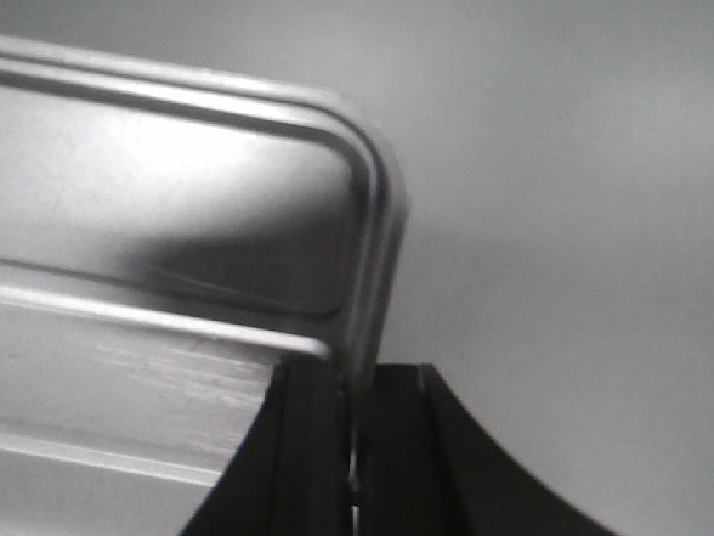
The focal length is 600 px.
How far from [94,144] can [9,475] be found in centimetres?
8.8

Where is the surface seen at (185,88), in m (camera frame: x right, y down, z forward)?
(-0.034, -0.035, 0.115)

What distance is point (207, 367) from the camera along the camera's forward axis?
0.137 metres

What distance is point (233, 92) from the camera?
4.54 inches

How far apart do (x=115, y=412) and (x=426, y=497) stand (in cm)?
8.9

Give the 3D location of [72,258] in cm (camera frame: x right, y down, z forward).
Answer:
(-6.2, -0.2, 13.0)

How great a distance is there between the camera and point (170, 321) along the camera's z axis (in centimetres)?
12.8

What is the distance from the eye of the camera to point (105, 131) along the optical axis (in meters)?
0.122

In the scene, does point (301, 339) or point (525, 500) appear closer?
point (525, 500)

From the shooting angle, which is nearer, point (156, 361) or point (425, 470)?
point (425, 470)

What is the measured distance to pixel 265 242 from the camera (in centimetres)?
12.6

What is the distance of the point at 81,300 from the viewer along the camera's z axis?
0.427 ft

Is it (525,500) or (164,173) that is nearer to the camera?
(525,500)

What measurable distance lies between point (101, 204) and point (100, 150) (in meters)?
0.012

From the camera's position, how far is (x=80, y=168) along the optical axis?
12.4 cm

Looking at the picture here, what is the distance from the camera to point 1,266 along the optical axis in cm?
13.0

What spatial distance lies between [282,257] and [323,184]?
0.018 metres

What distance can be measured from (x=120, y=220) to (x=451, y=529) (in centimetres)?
9.0

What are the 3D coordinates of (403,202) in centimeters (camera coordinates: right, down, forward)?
(1.0, -1.4, 12.6)

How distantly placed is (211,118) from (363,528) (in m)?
0.081

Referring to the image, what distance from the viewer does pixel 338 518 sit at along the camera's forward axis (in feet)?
0.253
